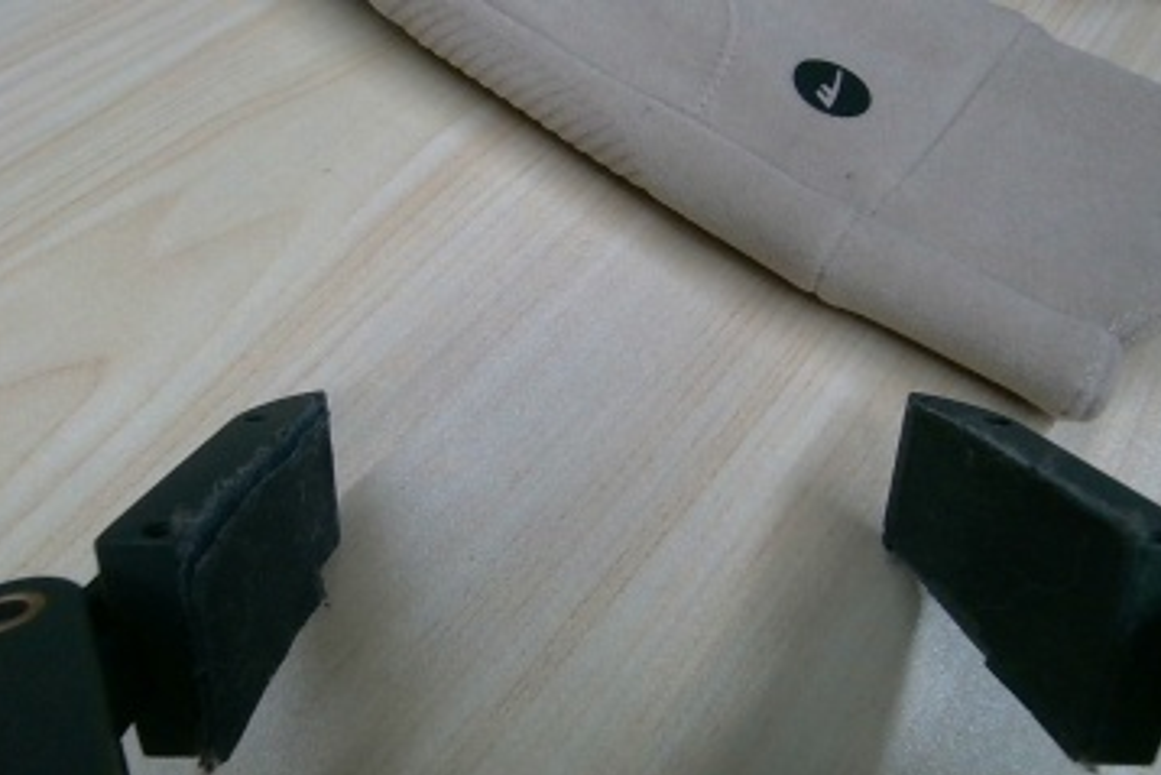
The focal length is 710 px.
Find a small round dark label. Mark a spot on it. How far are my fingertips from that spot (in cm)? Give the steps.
Where the fingertips would meet: pixel (611, 436), depth ~ 11.4 cm
Small round dark label: pixel (831, 89), depth ~ 12.9 cm
Ahead = object depth - fingertip depth = 12.9 - 11.4 = 1.5 cm
Right of the fingertips ~ 4.2 cm
Down from the fingertips ~ -6.3 cm
Total distance = sqrt(ahead**2 + right**2 + down**2) = sqrt(1.5**2 + 4.2**2 + (-6.3)**2) = 7.7 cm
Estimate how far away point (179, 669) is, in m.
0.062
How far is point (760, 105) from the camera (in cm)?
12.7
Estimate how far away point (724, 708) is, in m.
0.094
